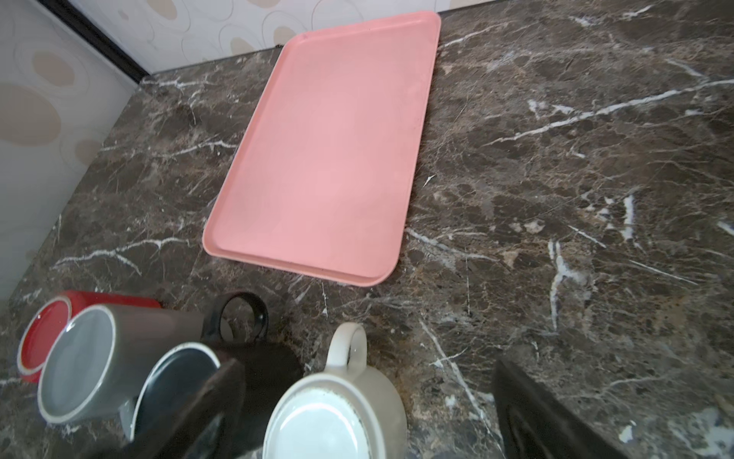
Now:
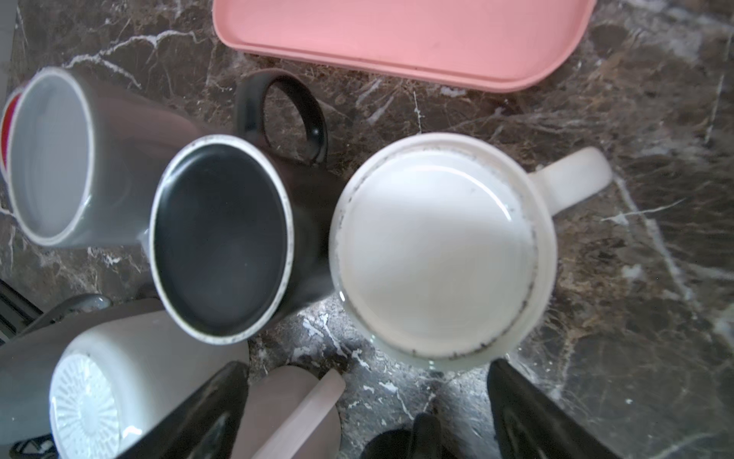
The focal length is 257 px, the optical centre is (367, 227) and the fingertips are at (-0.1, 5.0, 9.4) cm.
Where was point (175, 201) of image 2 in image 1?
[157, 388]
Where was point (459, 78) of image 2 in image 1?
[341, 279]
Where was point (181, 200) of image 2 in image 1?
[161, 388]
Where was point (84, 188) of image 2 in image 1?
[99, 378]
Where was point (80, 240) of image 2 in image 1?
[81, 415]
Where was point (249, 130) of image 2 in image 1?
[211, 334]
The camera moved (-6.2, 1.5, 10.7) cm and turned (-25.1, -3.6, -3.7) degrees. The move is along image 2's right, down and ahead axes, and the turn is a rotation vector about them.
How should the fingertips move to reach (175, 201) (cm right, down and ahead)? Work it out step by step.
Match in image 1: (157, 388)
Lens distortion: small, but non-square pixels can throw off triangulation
Depth ≈ 11.3 cm
Right of the camera = (x - centre x) * depth / focal length = (175 - 367) * 11.3 / 257 = -8.4 cm
Down from the camera = (y - centre y) * depth / focal length = (201 - 227) * 11.3 / 257 = -1.1 cm
Offset = (right, down, depth) - fingertips = (-8.4, -1.1, 11.3) - (-0.1, 5.0, 9.4) = (-8.3, -6.1, 1.9) cm
Is that point where the fingertips would close? no
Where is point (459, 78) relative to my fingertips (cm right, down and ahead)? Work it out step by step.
Match in image 1: (341, 279)
Lens distortion: small
Corrected for the turn = (341, 279) rotated by (25.1, 3.6, 3.7) degrees = (358, 163)
Disparity in x = 358 - 459 = -101 px
Pixels from centre = 358 - 367 = -9 px
Depth = (focal length * move right - pixels from centre * move ahead) / disparity = (257 * (-6.2) - (-9) * 10.7) / (-101) = (-1593.4 - (-96.3)) / (-101) = -1497.1 / (-101) = 14.8 cm
Right of the camera ≈ 5.3 cm
Down from the camera ≈ -8.0 cm
Offset = (right, down, depth) - fingertips = (5.3, -8.0, 14.8) - (-0.1, 5.0, 9.4) = (5.4, -13.0, 5.4) cm
Is that point where the fingertips would close? no
